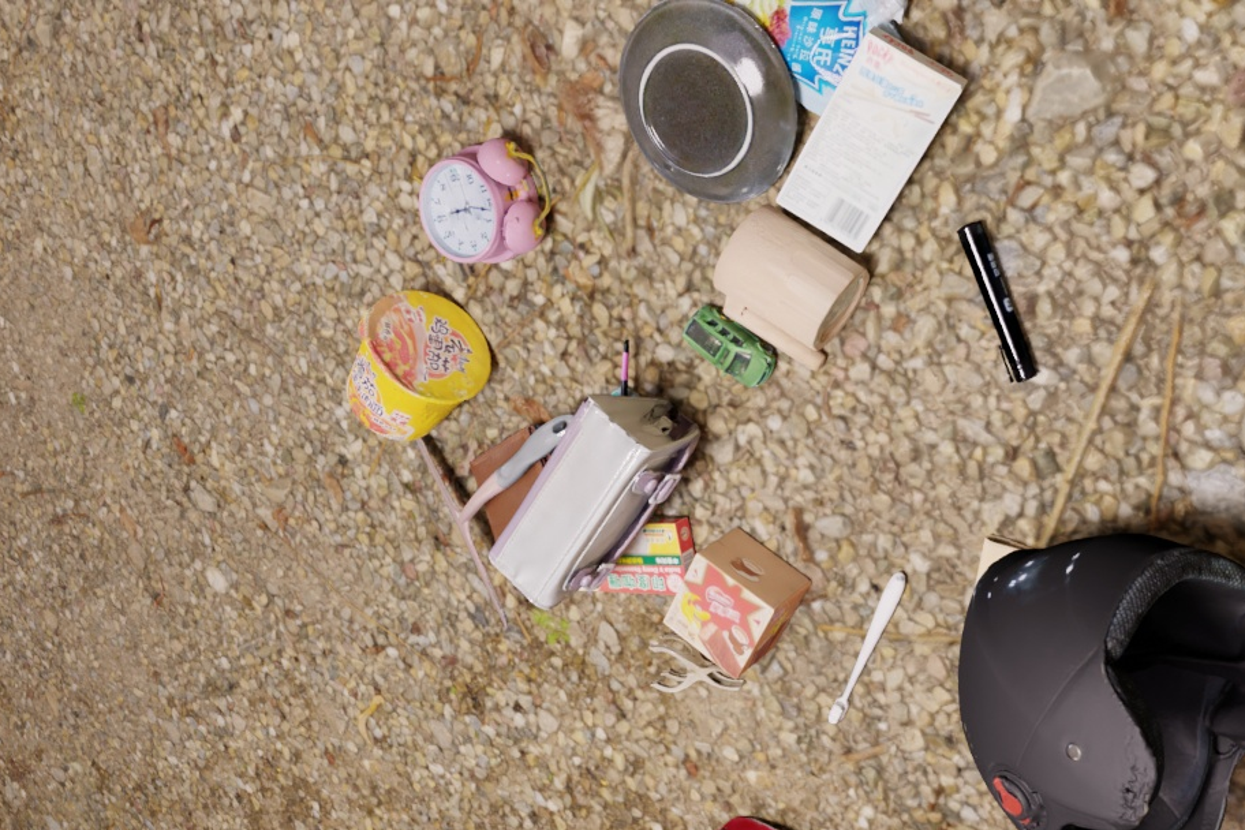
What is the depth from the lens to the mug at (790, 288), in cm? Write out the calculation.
Edge pixels: (727, 242), (846, 321)
Actual span parallel to the image plane: about 12.2 cm
Apparent span = sqrt((846 - 727)^2 + (321 - 242)^2) = 143 px
Focal length: about 1250 px
Depth = focal length * actual span / apparent span = 1250 * 12.2 / 143 = 106.6 cm
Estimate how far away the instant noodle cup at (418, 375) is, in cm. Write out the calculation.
Edge pixels: (415, 290), (415, 440)
Actual span parallel to the image plane: about 15.9 cm
Apparent span = 440 - 290 = 150 px
Depth = focal length * actual span / apparent span = 1250 * 15.9 / 150 = 132.5 cm
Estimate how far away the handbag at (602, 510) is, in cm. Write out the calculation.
Edge pixels: (661, 398), (533, 605)
Actual span parallel to the image plane: about 23.2 cm
Apparent span = sqrt((661 - 533)^2 + (605 - 398)^2) = 243 px
Depth = focal length * actual span / apparent span = 1250 * 23.2 / 243 = 119.3 cm
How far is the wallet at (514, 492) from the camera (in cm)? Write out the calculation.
Edge pixels: (544, 454), (489, 538)
Actual span parallel to the image plane: about 10.8 cm
Apparent span = sqrt((544 - 489)^2 + (538 - 454)^2) = 100 px
Depth = focal length * actual span / apparent span = 1250 * 10.8 / 100 = 135.0 cm
